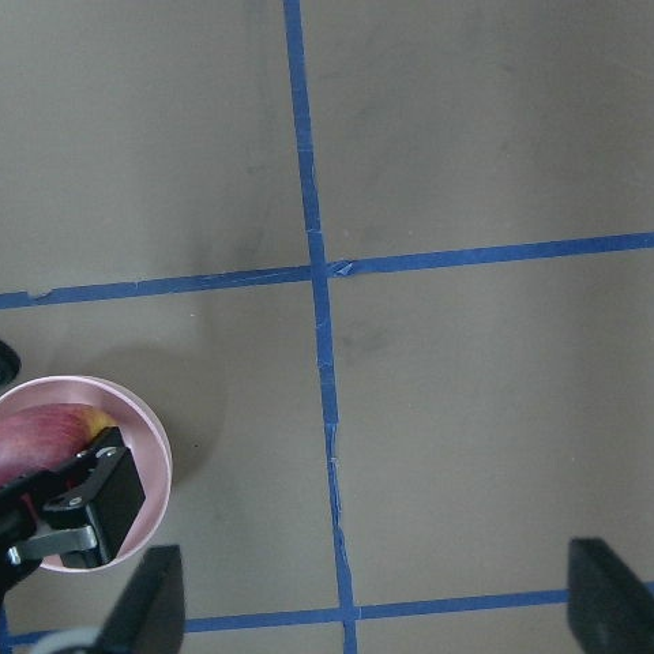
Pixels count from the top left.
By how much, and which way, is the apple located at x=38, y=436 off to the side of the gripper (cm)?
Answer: Left: 16.8cm.
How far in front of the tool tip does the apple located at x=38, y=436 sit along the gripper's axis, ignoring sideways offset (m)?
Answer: Approximately 0.179m.
